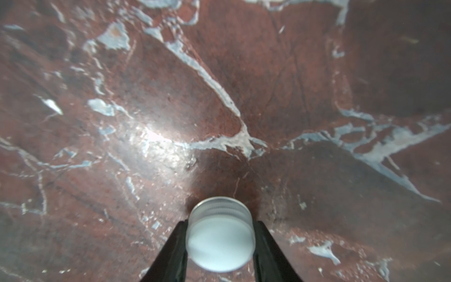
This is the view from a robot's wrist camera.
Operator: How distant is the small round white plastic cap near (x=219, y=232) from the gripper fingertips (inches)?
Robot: 0.6 inches
